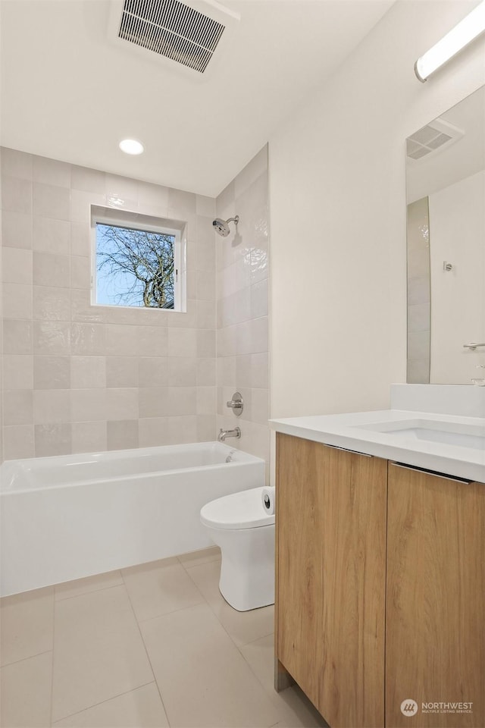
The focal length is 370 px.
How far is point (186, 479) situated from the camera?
220cm

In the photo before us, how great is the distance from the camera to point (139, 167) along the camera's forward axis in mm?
2650

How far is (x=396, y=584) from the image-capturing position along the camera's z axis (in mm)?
767

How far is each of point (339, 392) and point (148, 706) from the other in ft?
4.47

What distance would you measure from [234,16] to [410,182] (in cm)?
100

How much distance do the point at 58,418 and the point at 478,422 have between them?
8.05 ft

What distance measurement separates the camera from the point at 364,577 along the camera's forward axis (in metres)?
0.85

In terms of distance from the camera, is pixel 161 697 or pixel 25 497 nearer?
pixel 161 697

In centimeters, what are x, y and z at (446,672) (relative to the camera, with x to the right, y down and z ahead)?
(37, 55, 66)

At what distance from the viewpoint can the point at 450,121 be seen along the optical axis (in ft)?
4.18

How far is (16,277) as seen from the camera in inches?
96.4

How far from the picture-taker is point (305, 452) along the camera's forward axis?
106cm

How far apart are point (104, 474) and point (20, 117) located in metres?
2.27

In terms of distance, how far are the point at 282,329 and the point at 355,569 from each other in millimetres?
1535

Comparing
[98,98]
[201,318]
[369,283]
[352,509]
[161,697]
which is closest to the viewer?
[352,509]

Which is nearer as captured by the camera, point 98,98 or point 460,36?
point 460,36

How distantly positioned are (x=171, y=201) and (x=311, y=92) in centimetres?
137

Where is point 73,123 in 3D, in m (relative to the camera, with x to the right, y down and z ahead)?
(-1.00, -1.42, 2.18)

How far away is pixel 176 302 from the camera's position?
121 inches

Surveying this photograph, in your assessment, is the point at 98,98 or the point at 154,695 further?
the point at 98,98

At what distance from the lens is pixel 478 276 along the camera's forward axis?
1.18 m

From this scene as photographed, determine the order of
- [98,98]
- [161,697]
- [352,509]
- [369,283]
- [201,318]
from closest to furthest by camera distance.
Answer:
[352,509] < [161,697] < [369,283] < [98,98] < [201,318]

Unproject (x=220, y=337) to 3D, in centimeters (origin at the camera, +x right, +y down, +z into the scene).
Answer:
(-19, -22, 306)
